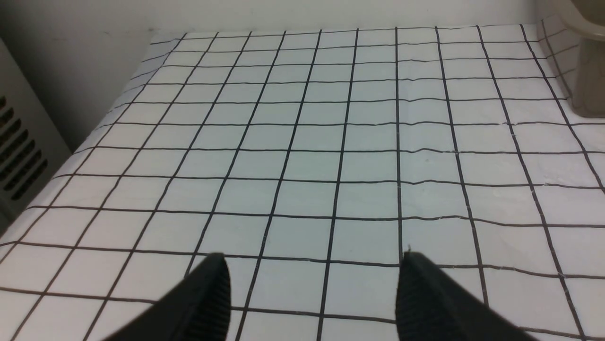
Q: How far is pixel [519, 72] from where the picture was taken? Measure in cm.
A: About 42.9 cm.
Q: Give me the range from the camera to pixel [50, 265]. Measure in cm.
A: About 30.3 cm.
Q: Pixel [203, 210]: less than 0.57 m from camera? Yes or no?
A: Yes.
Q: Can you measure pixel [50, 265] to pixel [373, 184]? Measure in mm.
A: About 242 mm.
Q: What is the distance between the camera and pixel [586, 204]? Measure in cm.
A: About 29.3 cm.
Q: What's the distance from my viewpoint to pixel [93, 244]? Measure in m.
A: About 0.315 m.
